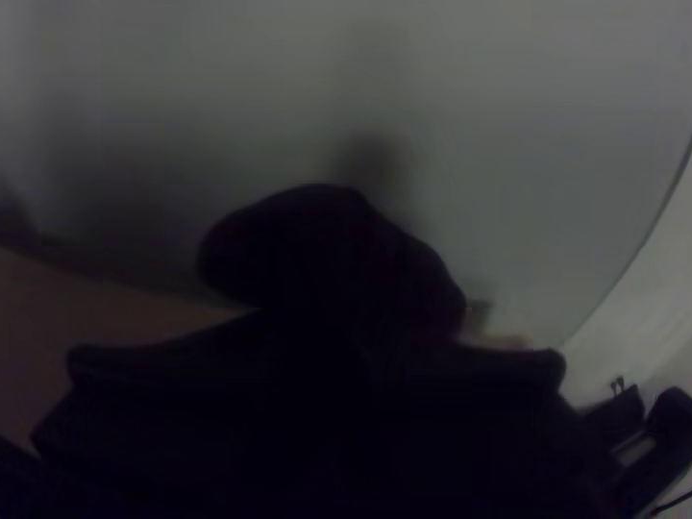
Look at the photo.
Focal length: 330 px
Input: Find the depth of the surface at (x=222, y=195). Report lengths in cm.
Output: 37.5
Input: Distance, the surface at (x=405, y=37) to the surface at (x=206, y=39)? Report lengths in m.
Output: 0.193
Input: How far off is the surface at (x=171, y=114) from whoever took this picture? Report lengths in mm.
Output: 302
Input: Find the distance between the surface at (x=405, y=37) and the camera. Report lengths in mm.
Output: 250
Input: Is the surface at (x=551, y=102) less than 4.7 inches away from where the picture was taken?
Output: No.
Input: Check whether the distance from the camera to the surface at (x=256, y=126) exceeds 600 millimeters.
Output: No.
